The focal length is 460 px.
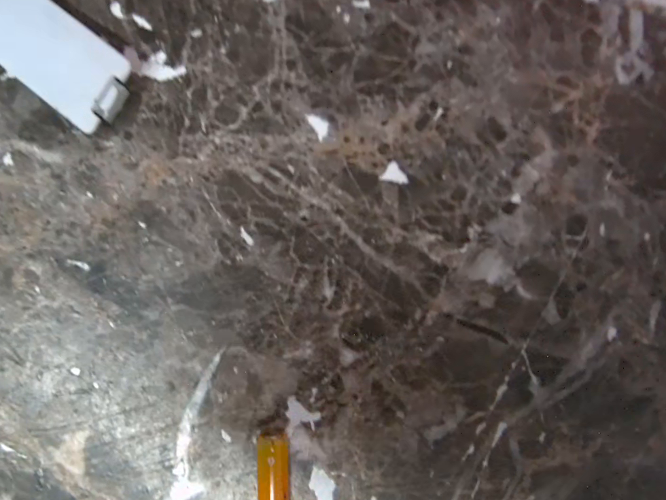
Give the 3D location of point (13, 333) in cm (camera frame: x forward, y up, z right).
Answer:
(14.2, -2.7, -11.1)

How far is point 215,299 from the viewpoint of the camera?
0.148 meters

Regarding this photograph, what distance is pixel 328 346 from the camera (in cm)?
15.0

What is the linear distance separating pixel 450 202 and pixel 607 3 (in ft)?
0.234

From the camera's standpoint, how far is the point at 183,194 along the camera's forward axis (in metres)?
0.149

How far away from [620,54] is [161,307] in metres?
0.161

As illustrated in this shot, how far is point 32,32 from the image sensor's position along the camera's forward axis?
0.466 ft

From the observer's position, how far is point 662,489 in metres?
0.155

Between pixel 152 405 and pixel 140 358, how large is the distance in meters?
0.016

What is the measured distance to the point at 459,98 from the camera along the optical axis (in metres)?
0.157

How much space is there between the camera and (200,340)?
0.147 meters

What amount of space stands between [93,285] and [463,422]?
13.0cm

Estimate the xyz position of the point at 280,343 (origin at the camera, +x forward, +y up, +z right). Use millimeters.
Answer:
(149, -30, -18)

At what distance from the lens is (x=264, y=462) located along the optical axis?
0.138 metres

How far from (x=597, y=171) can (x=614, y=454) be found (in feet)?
0.276

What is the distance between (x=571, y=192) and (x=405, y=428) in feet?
0.286

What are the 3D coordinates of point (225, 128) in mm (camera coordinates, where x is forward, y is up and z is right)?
(151, 36, -36)

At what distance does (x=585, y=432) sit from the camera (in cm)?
15.4
